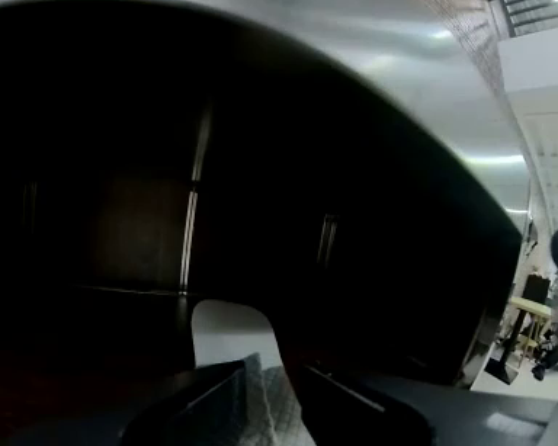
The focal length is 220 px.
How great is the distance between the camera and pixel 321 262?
0.597m

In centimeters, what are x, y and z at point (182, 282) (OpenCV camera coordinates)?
(-21.1, 12.6, 43.8)

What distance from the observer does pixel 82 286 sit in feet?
1.121

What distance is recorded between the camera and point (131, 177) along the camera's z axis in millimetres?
382

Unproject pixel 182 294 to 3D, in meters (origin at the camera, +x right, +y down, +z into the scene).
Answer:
(-0.212, 0.153, 0.437)

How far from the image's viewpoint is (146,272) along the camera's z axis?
0.404 m

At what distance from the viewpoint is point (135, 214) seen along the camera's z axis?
39.1 cm

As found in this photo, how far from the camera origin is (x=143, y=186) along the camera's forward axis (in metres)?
0.393

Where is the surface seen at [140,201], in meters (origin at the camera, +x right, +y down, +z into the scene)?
(-0.273, -0.050, 0.393)

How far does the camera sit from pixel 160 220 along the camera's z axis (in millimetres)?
413

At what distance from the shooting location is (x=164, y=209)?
41.5 cm

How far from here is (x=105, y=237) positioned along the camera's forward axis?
1.201 feet
